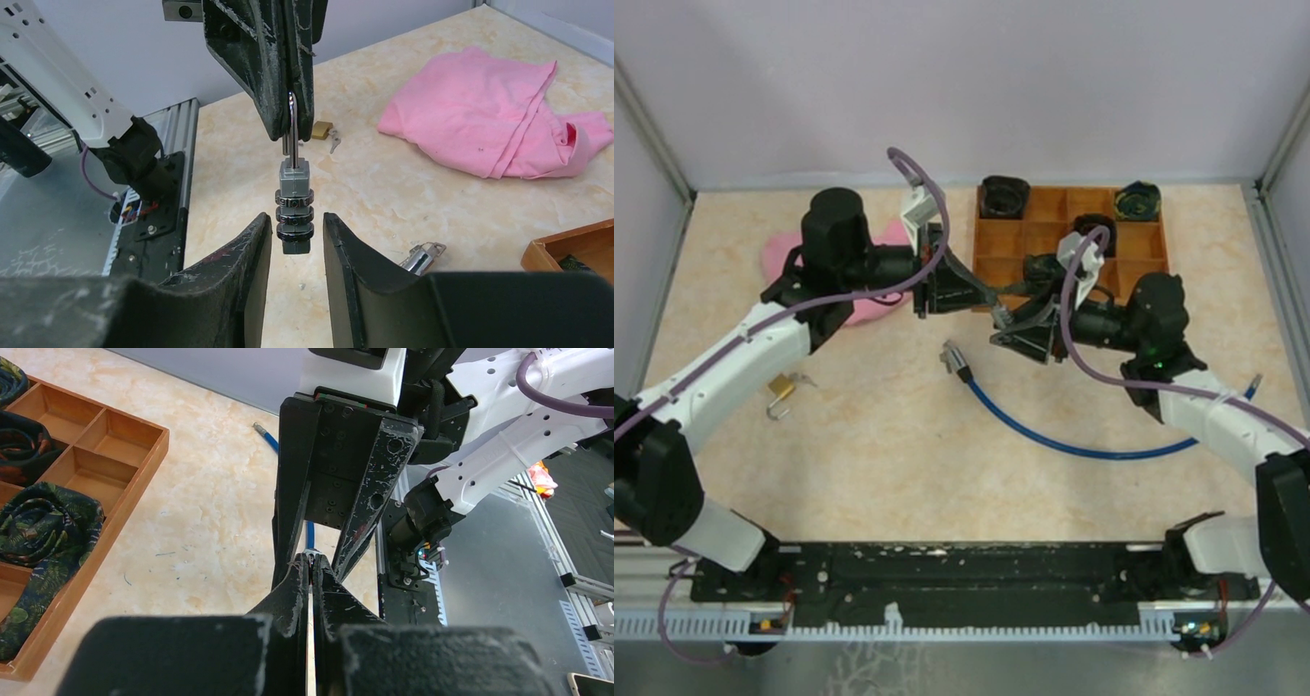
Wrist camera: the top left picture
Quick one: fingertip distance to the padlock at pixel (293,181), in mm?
approx. 46 millimeters
